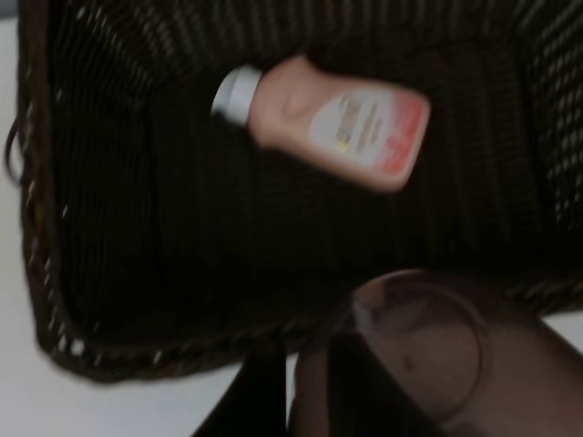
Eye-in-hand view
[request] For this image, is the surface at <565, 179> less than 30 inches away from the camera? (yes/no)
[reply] yes
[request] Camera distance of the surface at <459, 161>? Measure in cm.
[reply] It's roughly 33.1 centimeters from the lens.
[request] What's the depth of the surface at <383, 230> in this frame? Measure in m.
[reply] Somewhere near 0.322 meters.
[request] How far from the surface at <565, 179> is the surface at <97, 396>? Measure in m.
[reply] It comes to 0.292 meters.
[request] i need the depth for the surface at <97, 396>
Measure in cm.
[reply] Roughly 30.1 centimeters.
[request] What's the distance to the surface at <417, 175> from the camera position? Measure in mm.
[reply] The camera is 328 millimeters from the surface at <417, 175>.
